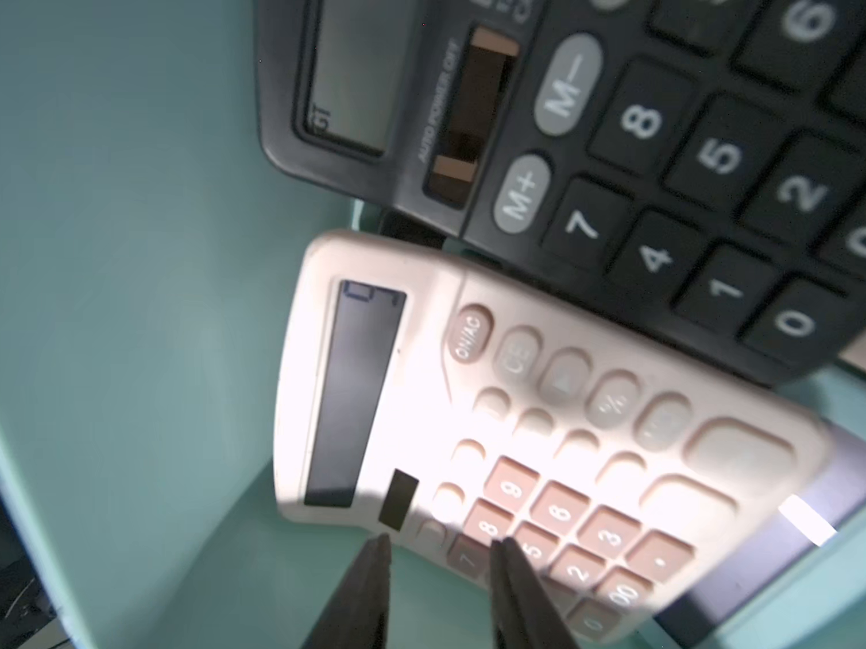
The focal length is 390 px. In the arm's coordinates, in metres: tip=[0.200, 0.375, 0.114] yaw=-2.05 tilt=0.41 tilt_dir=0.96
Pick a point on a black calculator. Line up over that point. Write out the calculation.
Black calculator: at (744, 178)
Spot straight below the gripper: (488, 465)
Error right in the image: about 0.048 m
Error up in the image: about 0.081 m
Image right, in the arm's axes = (cos(yaw), sin(yaw)) = (cos(-2.05), sin(-2.05)) = (-0.461, -0.887)
Image up, in the arm's axes = (-sin(yaw), cos(yaw)) = (0.887, -0.461)
Move = error right * image right + error up * image up = 0.048 * (-0.461, -0.887) + 0.081 * (0.887, -0.461) = (0.050, -0.080) m
New position = tip + move = (0.200, 0.375) + (0.050, -0.080) = (0.250, 0.295) m
Distance to move = sqrt(0.050^2 + (-0.080)^2) = 0.094 m
Lined up to begin with (within 0.02 m)? 0.094 >= 0.02, so no
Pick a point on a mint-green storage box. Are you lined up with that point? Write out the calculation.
Mint-green storage box: at (88, 298)
Spot straight below the gripper: (488, 465)
Error right in the image: about -0.068 m
Error up in the image: about 0.060 m
Image right, in the arm's axes = (cos(yaw), sin(yaw)) = (cos(-2.05), sin(-2.05)) = (-0.461, -0.887)
Image up, in the arm's axes = (-sin(yaw), cos(yaw)) = (0.887, -0.461)
Move = error right * image right + error up * image up = -0.068 * (-0.461, -0.887) + 0.060 * (0.887, -0.461) = (0.085, 0.033) m
New position = tip + move = (0.200, 0.375) + (0.085, 0.033) = (0.285, 0.408) m
Distance to move = sqrt(0.085^2 + 0.033^2) = 0.091 m
Lined up (within 0.02 m)? 0.091 >= 0.02, so no
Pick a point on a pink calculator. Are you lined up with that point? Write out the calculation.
Pink calculator: at (564, 447)
Spot straight below the gripper: (488, 465)
Error right in the image: about 0.022 m
Error up in the image: about 0.012 m
Image right, in the arm's axes = (cos(yaw), sin(yaw)) = (cos(-2.05), sin(-2.05)) = (-0.461, -0.887)
Image up, in the arm's axes = (-sin(yaw), cos(yaw)) = (0.887, -0.461)
Move = error right * image right + error up * image up = 0.022 * (-0.461, -0.887) + 0.012 * (0.887, -0.461) = (0.001, -0.025) m
New position = tip + move = (0.200, 0.375) + (0.001, -0.025) = (0.201, 0.350) m
Distance to move = sqrt(0.001^2 + (-0.025)^2) = 0.025 m
Lined up (within 0.02 m)? 0.025 >= 0.02, so no
